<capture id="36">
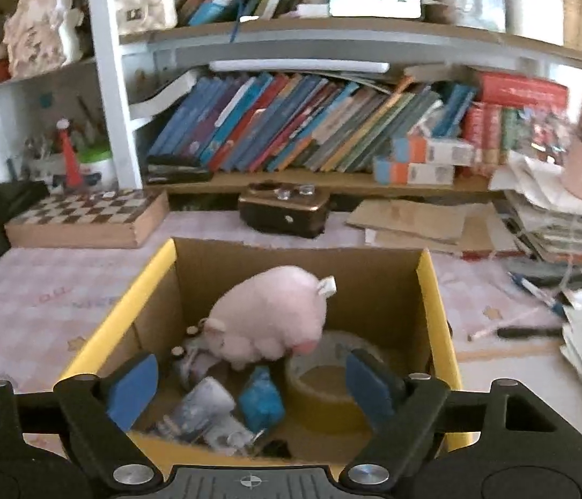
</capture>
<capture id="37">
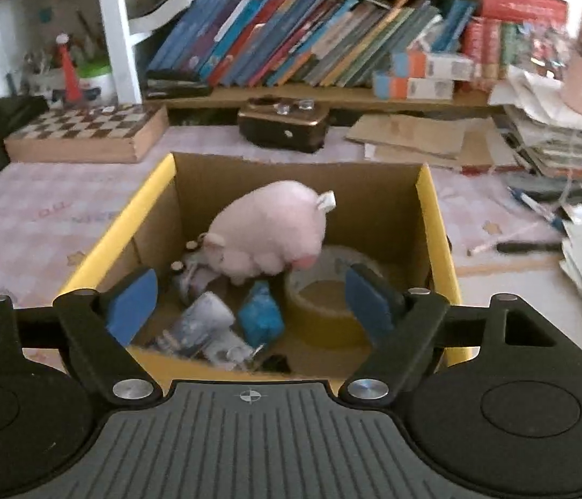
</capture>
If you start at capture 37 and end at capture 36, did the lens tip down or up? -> Up
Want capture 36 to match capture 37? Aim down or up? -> Down
